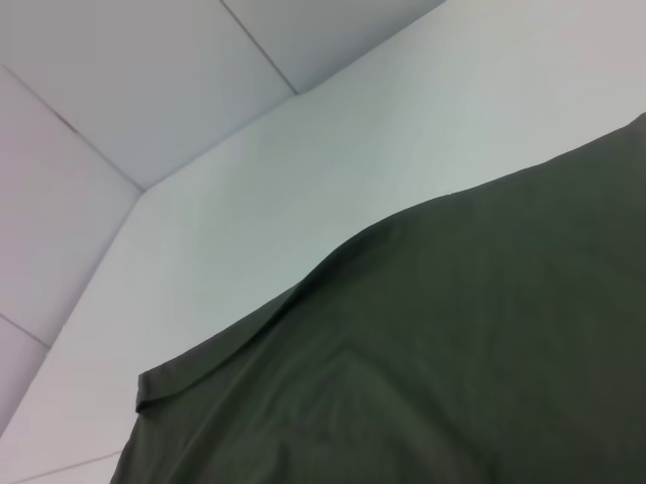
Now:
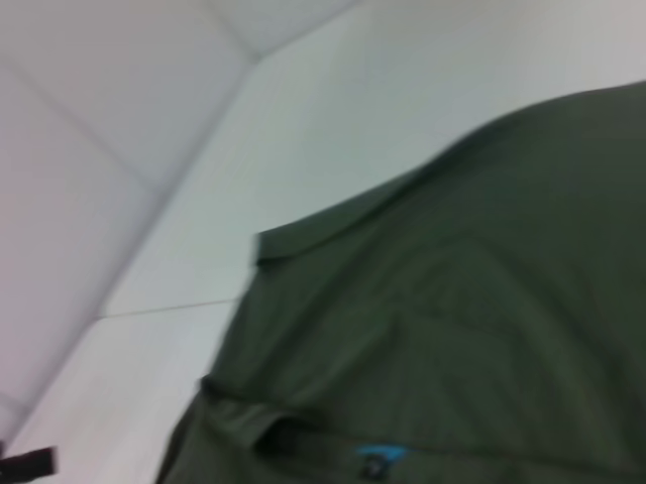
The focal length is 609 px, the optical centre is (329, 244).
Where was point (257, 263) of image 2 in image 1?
[139, 408]
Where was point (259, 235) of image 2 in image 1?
[141, 376]
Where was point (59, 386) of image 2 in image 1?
out of view
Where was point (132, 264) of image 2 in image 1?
[9, 422]
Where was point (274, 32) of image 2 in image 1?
[156, 164]
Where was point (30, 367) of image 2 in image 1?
out of view
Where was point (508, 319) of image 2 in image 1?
[395, 434]
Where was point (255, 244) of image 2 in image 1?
[138, 387]
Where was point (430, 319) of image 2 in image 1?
[320, 445]
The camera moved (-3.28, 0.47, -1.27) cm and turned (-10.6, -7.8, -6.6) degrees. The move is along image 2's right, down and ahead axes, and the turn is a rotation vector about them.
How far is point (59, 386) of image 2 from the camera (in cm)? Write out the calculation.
Match in image 1: out of view, so can't triangulate
Depth by eye ≈ 81.3 cm
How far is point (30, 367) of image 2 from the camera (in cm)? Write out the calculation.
Match in image 1: out of view, so can't triangulate
Depth by eye ≈ 83.7 cm
